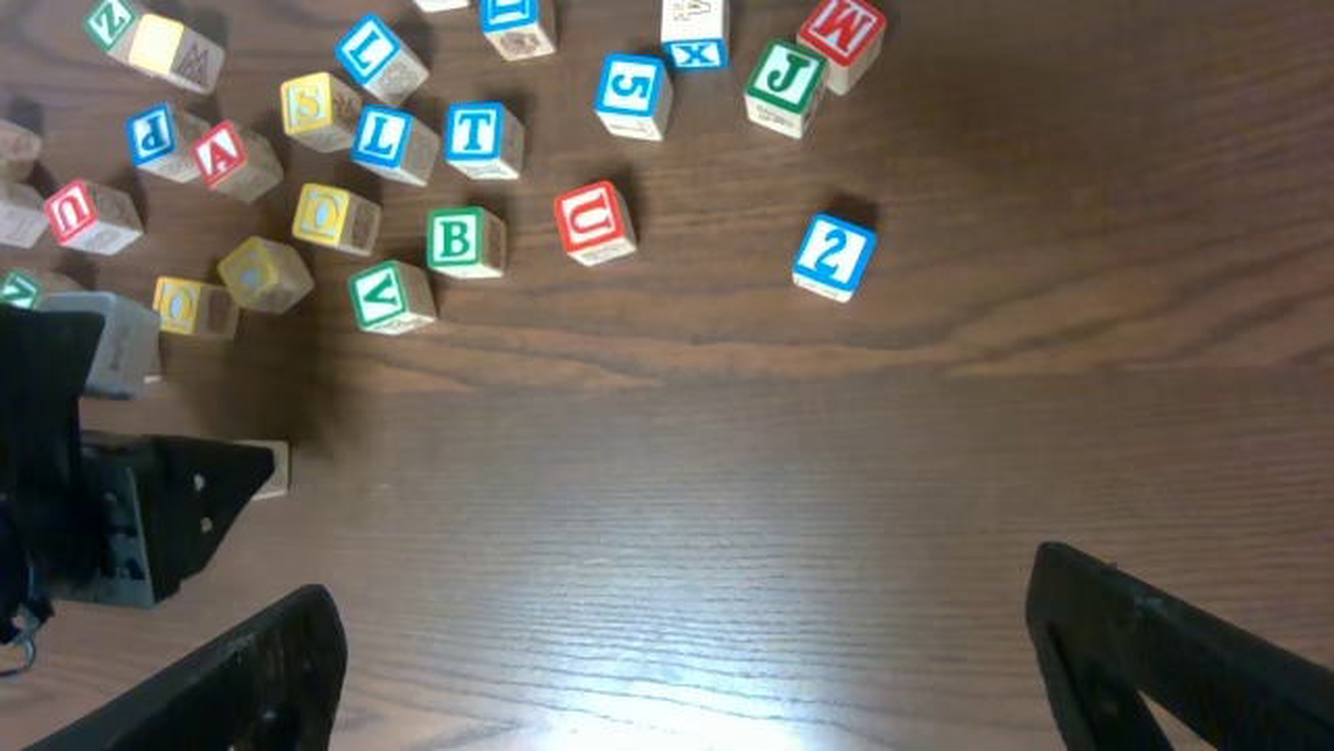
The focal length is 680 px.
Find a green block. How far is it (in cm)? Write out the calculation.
Location: (784, 80)
Edge pixels: (760, 63), (816, 91)
Size in pixels = √((816 - 760)² + (91 - 63)²) = 63 px
Physical size ≈ 3.0 cm
Distance from the camera = focal length · physical size / size in pixels = 680 · 3.0 / 63 = 32.4 cm
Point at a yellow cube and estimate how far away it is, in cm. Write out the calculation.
Location: (265, 278)
Edge pixels: (235, 300), (295, 252)
Size in pixels = √((295 - 235)² + (300 - 252)²) = 77 px
Physical size ≈ 4.1 cm
Distance from the camera = focal length · physical size / size in pixels = 680 · 4.1 / 77 = 36.2 cm
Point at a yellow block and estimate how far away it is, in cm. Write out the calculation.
Location: (322, 209)
Edge pixels: (315, 240), (328, 186)
Size in pixels = √((328 - 315)² + (240 - 186)²) = 56 px
Physical size ≈ 3.0 cm
Distance from the camera = focal length · physical size / size in pixels = 680 · 3.0 / 56 = 36.4 cm
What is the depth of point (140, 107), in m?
0.424
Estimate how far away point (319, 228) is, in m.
0.360
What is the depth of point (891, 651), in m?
0.322
